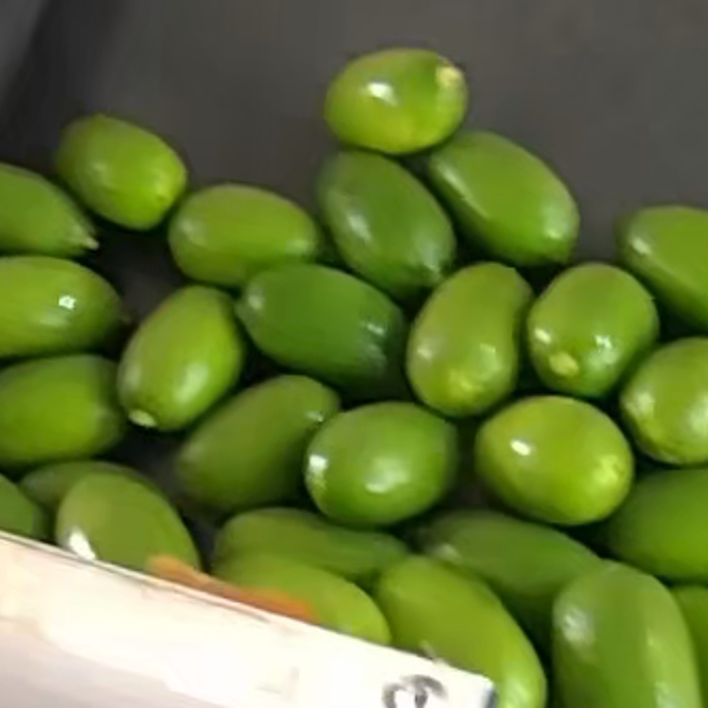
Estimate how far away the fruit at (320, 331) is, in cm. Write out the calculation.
Opposite edges: (235, 304), (404, 377)
Real span ≈ 6.6 cm
Span in the image = √((404 − 235)² + (377 − 304)²) = 184 px
Focal length ≈ 1270 px
Distance from the camera = focal length × real span / span in the image = 1270 × 6.6 / 184 = 45.6 cm
